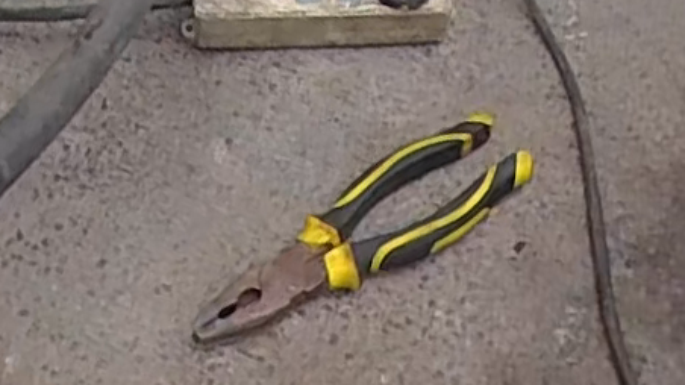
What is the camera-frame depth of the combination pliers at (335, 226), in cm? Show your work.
Opposite edges: (192, 331), (492, 129)
Physical size across the line of sight ≈ 18.8 cm
Size in the image = √((492 − 192)² + (331 − 129)²) = 362 px
Focal length ≈ 880 px
Distance = focal length × physical size / size in the image = 880 × 18.8 / 362 = 45.7 cm
